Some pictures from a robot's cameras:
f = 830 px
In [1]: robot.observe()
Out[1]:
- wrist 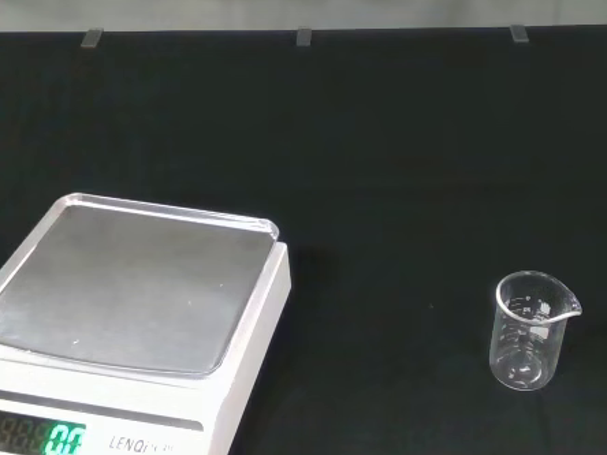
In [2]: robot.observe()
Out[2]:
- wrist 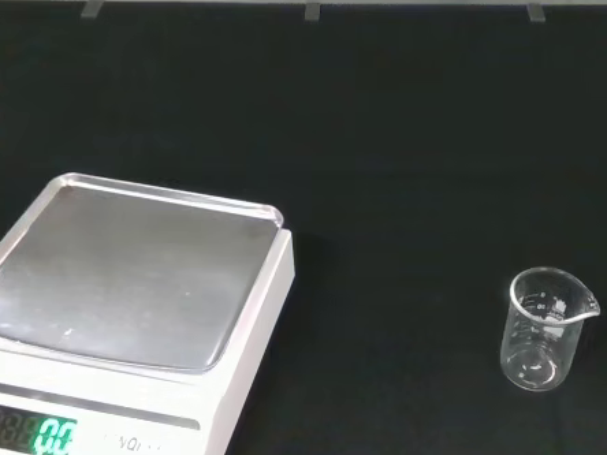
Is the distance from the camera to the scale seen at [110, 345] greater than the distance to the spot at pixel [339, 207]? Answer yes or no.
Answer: No
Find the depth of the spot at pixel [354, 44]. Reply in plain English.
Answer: From the lens, the spot at pixel [354, 44] is about 0.943 m away.
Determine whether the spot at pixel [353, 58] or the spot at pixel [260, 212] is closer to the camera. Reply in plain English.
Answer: In the depth comparison of the spot at pixel [353, 58] and the spot at pixel [260, 212], the closer one is the spot at pixel [260, 212].
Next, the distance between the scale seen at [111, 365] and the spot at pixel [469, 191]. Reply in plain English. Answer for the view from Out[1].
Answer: The vector from the scale seen at [111, 365] to the spot at pixel [469, 191] has a length of 0.390 m.
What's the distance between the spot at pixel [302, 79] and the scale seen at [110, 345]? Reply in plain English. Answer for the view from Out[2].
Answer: The direct distance between the spot at pixel [302, 79] and the scale seen at [110, 345] works out to 0.437 m.
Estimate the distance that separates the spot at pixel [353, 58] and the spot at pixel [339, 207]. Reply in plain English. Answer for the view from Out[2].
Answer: Measured point to point, the spot at pixel [353, 58] and the spot at pixel [339, 207] are 0.252 m apart.
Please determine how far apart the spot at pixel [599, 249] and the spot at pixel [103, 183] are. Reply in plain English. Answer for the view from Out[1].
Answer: The estimated distance from the spot at pixel [103, 183] to the spot at pixel [599, 249] is 0.468 m.
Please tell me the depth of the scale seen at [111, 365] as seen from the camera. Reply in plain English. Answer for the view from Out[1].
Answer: Measured from the camera, the scale seen at [111, 365] is 0.562 m away.
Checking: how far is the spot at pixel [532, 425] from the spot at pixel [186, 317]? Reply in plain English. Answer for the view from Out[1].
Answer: The spot at pixel [532, 425] and the spot at pixel [186, 317] sit about 0.257 m from each other.
